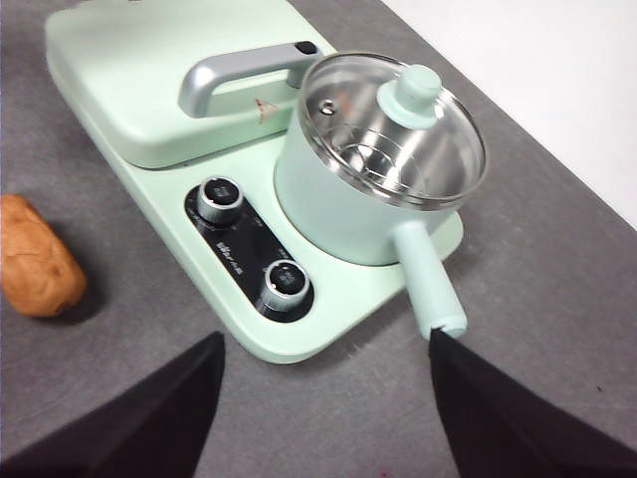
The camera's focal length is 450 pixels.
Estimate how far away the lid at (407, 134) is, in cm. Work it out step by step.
Real size ≈ 15.7 cm
Edge pixels: (298, 107), (484, 154)
Apparent size = √((484 - 298)² + (154 - 107)²) = 192 px
Distance from the camera = focal length × real size / apparent size = 450 × 15.7 / 192 = 36.8 cm
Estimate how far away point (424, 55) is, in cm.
74.1
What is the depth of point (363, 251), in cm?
35.9
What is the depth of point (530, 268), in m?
0.531
